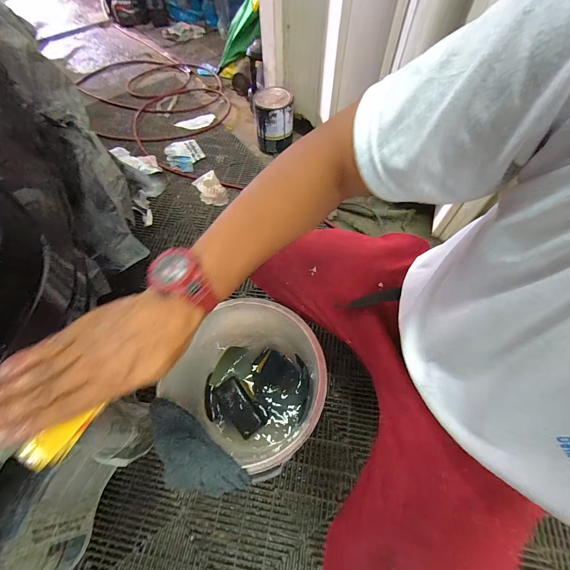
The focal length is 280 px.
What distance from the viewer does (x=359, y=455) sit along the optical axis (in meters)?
0.697

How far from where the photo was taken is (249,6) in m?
1.286

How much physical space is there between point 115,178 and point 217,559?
89.1 centimetres

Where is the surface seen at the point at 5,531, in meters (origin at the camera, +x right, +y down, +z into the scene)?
(-0.347, 0.307, 0.351)

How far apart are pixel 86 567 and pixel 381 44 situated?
1688 mm

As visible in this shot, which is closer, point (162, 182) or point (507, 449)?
point (507, 449)

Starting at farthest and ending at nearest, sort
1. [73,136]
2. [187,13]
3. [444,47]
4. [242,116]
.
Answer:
1. [187,13]
2. [242,116]
3. [73,136]
4. [444,47]

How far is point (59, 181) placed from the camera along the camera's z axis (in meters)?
0.530

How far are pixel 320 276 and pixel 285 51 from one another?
45.27 inches

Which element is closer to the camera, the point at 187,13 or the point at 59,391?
the point at 59,391

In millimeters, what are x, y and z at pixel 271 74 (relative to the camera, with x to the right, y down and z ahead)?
(-57, -909, 1220)

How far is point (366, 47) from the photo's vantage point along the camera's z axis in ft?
3.331

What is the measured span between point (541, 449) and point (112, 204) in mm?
865

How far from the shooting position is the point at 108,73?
5.355ft

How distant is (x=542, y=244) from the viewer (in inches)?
7.79

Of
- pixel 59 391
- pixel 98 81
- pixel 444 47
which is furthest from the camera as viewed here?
pixel 98 81

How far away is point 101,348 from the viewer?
25.9cm

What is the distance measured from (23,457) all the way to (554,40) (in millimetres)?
467

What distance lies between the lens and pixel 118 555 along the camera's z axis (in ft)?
2.018

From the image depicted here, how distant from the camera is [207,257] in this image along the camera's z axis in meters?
0.296

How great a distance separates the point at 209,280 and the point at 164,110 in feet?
4.890

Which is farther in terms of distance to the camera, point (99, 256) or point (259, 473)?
point (99, 256)

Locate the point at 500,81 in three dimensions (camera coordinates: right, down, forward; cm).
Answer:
(13.2, -12.4, 17.3)
